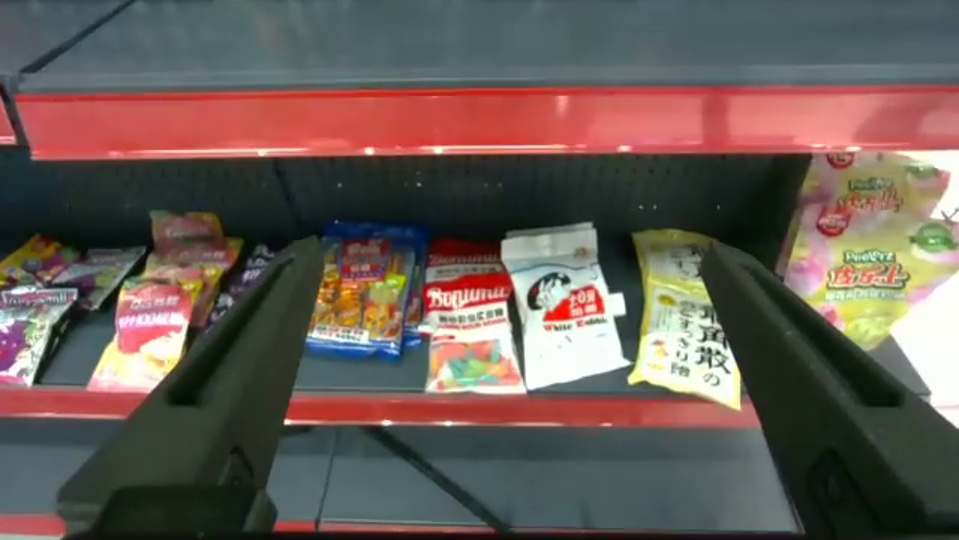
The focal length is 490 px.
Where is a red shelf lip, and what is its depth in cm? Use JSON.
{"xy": [594, 119], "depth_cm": 30.2}
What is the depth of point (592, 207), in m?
0.760
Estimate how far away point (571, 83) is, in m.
0.299
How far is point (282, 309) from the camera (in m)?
0.100
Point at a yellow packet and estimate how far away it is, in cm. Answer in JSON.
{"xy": [684, 362], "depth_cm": 61.5}
